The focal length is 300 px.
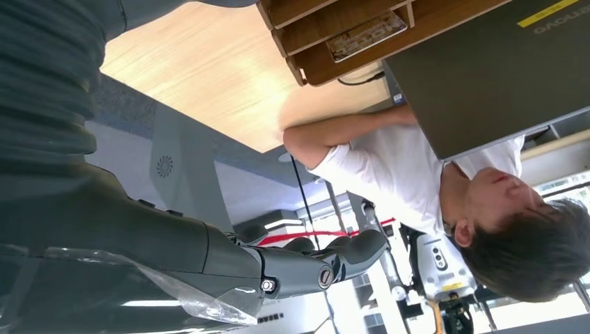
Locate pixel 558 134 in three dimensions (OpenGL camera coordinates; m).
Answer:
(2.052, 0.277, -2.306)

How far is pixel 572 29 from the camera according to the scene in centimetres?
31.0

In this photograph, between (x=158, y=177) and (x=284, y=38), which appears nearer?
(x=284, y=38)

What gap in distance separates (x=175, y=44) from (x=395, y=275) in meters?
1.98

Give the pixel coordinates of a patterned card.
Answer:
[366, 35]

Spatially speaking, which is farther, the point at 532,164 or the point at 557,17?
the point at 532,164

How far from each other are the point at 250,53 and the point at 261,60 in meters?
0.03

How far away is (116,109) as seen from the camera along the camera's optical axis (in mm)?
1608

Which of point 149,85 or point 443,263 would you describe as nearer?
point 149,85

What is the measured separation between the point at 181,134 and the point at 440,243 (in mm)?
1598

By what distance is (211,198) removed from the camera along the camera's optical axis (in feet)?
4.09

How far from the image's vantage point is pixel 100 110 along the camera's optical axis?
5.176ft

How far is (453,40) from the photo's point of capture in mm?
387

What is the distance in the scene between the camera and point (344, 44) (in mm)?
232

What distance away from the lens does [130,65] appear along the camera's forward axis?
1.216 feet

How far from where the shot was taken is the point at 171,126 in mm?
1255

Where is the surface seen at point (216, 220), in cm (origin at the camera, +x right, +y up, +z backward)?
(-31.6, -20.2, -121.0)

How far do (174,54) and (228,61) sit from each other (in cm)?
7.3
